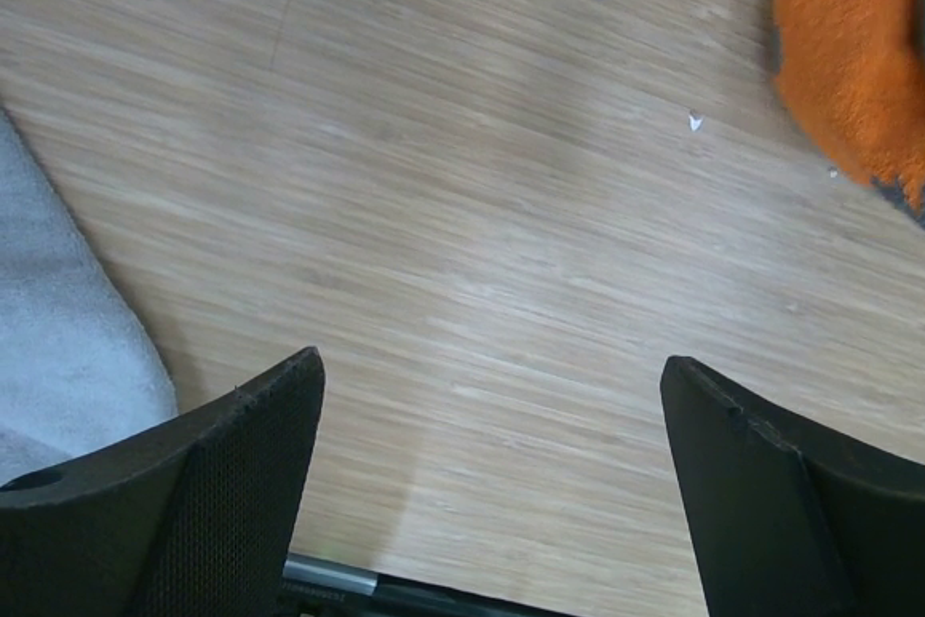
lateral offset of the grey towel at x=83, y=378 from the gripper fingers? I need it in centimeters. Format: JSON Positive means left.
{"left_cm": 17.8}

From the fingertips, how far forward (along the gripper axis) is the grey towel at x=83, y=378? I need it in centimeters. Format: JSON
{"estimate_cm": 5.9}

